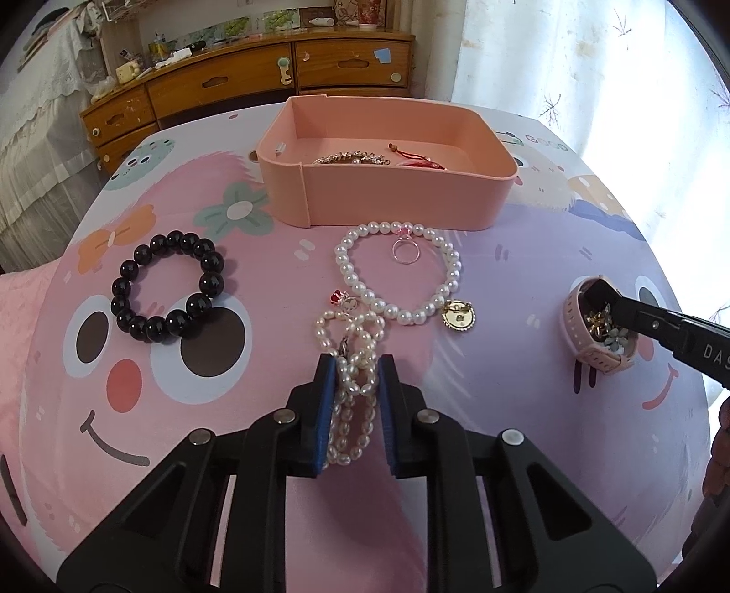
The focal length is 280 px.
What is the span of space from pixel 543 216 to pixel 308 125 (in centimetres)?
22.9

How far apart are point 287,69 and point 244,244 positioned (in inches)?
29.03

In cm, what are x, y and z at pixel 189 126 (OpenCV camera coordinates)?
(-24.3, -23.0, 30.1)

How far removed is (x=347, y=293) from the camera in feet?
0.498

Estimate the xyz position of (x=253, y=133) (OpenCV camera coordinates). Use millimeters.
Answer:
(-118, -171, 265)

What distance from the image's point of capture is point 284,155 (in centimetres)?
20.7

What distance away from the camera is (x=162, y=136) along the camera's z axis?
294 millimetres

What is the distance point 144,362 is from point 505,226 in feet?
0.848

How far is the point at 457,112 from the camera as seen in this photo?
214mm

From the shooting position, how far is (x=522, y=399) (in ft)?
0.388

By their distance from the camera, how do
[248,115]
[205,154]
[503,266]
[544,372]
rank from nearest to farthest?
[544,372], [503,266], [205,154], [248,115]

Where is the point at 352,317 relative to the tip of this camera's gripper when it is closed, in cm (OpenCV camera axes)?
(-0.3, -1.9, 1.3)

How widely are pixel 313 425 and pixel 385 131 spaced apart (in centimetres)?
25.4

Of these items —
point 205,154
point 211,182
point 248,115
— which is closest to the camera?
point 211,182

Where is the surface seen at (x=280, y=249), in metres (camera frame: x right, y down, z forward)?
(-0.049, -0.023, 0.170)

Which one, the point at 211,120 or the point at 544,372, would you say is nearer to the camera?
the point at 544,372

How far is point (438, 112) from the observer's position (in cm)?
21.7

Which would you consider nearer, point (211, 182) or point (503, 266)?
point (503, 266)

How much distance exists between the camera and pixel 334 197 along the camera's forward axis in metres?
0.160

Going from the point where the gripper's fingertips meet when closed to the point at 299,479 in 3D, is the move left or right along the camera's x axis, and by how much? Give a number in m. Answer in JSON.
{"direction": "left", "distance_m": 0.025}

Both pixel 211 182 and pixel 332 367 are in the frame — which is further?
pixel 211 182

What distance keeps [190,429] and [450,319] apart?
0.146 m

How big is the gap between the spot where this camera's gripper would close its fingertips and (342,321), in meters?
0.022

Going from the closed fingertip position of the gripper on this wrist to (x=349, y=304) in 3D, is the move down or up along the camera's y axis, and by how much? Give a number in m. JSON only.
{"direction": "up", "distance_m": 0.025}

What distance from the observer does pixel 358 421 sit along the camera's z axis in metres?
0.113

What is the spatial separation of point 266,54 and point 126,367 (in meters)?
0.823

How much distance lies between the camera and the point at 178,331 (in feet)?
0.422
